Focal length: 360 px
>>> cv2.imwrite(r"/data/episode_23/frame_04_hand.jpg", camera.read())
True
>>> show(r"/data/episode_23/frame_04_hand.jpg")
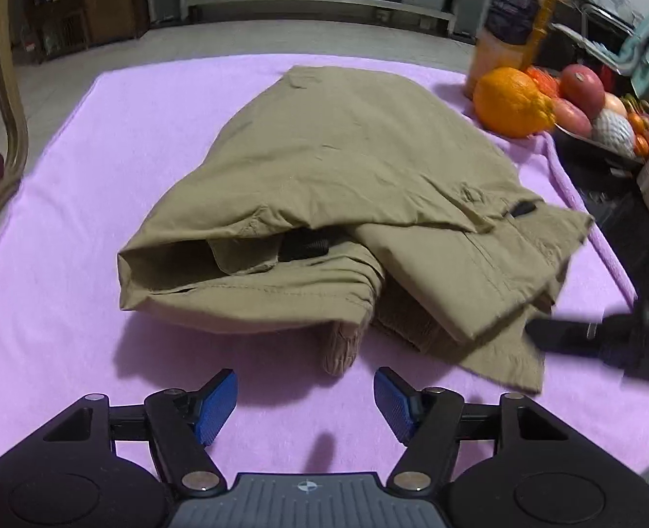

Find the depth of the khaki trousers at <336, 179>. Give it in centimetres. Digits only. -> 20.1
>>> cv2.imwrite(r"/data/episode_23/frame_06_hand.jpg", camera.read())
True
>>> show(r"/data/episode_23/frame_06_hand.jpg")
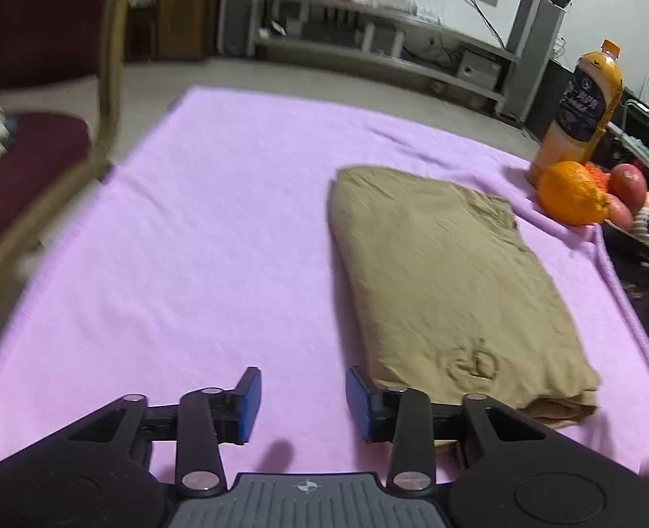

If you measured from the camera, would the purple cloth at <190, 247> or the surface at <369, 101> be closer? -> purple cloth at <190, 247>
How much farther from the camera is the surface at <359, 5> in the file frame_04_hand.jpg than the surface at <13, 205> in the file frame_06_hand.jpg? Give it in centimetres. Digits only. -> 151.3
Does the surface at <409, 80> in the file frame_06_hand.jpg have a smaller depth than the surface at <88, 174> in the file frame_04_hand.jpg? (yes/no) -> no
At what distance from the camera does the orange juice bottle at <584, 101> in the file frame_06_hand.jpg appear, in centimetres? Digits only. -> 38.6
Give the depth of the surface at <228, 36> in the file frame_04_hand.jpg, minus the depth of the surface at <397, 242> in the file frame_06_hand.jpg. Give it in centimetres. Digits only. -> 128.4
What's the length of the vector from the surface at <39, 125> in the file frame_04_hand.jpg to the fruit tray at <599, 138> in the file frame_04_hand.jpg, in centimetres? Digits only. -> 177.5
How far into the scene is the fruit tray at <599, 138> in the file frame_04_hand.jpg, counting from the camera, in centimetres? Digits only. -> 40.8
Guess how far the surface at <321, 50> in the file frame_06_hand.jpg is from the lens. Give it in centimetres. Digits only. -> 186.1
